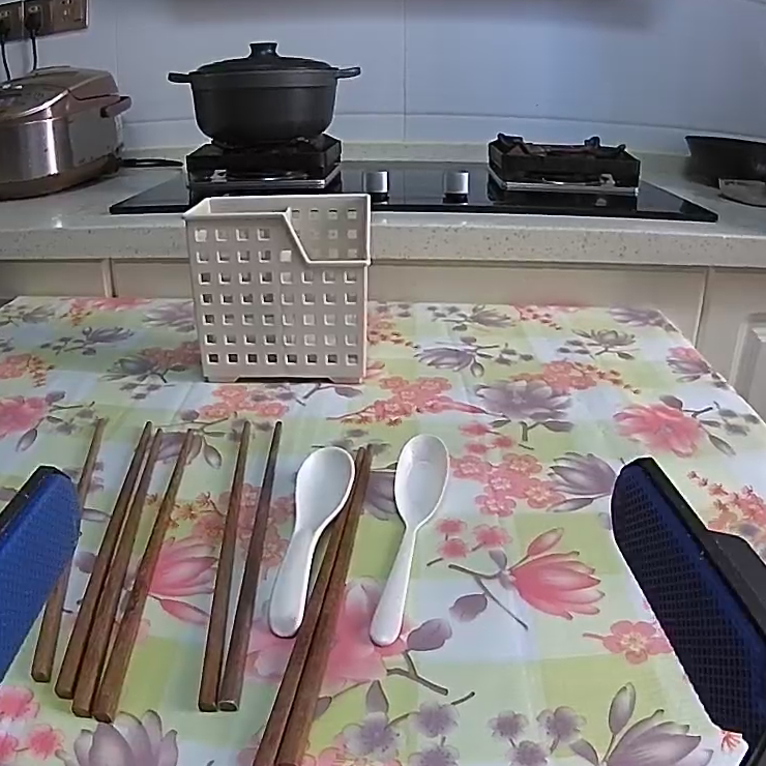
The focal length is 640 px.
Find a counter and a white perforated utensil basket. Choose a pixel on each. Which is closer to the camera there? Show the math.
Counter: pixel (32, 229), depth ≈ 73.3 cm
White perforated utensil basket: pixel (278, 288), depth ≈ 50.9 cm
Depths: 50.9 < 73.3
Closer: white perforated utensil basket
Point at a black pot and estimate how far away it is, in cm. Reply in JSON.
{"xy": [262, 94], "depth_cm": 87.2}
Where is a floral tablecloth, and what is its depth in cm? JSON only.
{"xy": [551, 695], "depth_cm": 23.2}
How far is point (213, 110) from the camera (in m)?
0.907
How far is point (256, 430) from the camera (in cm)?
46.5
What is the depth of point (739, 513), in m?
0.335
